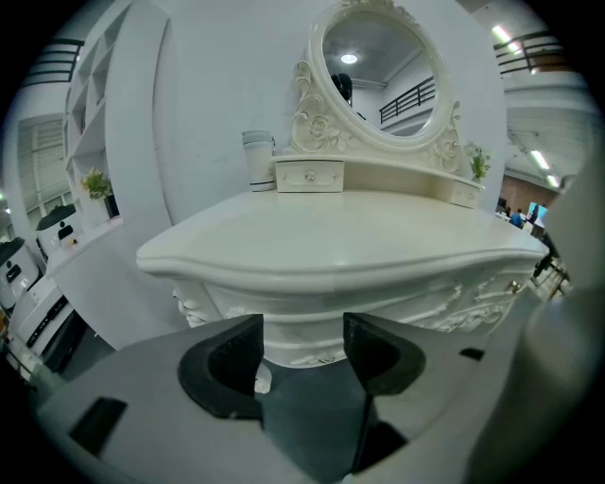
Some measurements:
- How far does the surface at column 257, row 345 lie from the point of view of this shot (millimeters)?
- The depth is 80 millimeters.
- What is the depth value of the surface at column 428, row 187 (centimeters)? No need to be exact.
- Its depth is about 40 centimeters.
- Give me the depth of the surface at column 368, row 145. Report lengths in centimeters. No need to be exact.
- I'd estimate 37 centimeters.
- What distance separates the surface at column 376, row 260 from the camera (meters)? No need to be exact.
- Roughly 0.10 meters from the viewpoint.
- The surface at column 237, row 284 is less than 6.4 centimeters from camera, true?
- nope
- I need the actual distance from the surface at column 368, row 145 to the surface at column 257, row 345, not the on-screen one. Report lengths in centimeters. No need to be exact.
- About 53 centimeters, straight-line.
